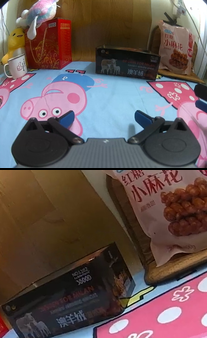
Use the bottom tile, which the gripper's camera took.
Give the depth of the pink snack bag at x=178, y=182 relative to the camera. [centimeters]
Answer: 35.3 centimeters
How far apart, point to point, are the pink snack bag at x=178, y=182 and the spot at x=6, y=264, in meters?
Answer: 0.419 meters
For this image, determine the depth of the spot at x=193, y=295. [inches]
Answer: 9.9 inches
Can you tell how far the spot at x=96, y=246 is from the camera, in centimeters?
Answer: 49.5 centimeters
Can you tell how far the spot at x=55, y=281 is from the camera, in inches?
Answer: 12.6 inches
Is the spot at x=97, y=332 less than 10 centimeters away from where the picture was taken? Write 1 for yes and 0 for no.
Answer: 0
